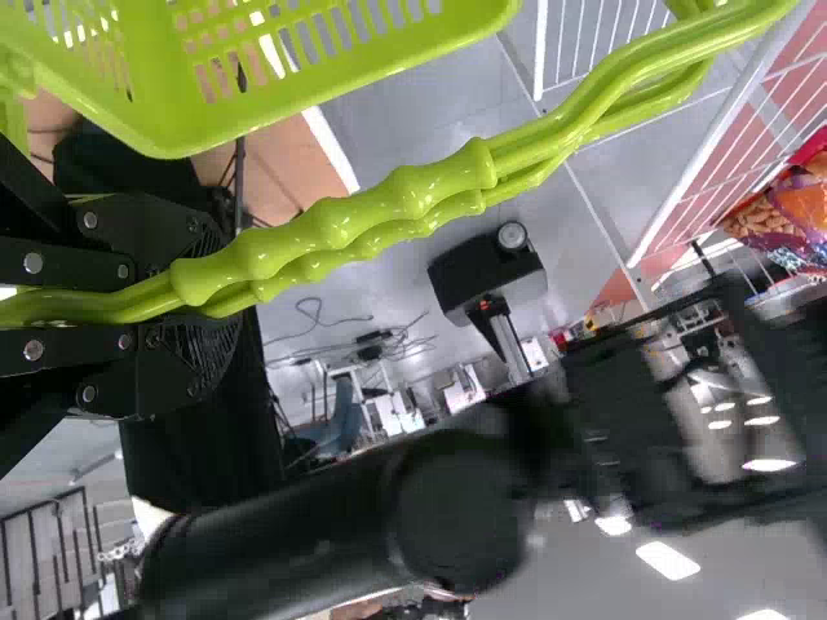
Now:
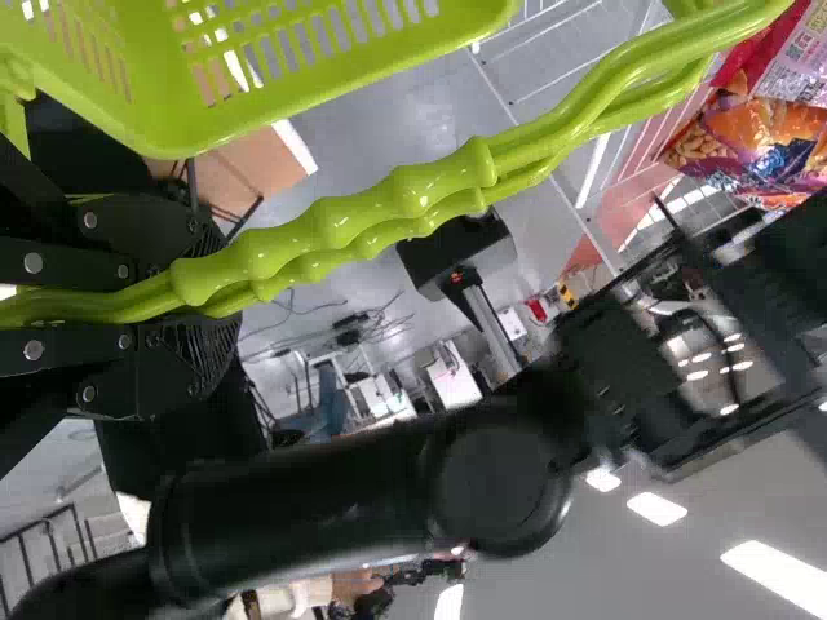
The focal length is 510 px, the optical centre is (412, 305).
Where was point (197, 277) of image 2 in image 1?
moved
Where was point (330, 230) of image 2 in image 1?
moved
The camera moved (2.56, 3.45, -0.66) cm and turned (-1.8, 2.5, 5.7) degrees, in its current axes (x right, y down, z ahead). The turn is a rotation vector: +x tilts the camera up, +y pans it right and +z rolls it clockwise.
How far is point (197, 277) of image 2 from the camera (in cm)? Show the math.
Match in image 1: it moved, so can't triangulate
Depth by eye ≈ 15.0 cm
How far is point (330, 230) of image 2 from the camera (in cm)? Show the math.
Match in image 1: it moved, so can't triangulate
Depth by eye ≈ 14.5 cm
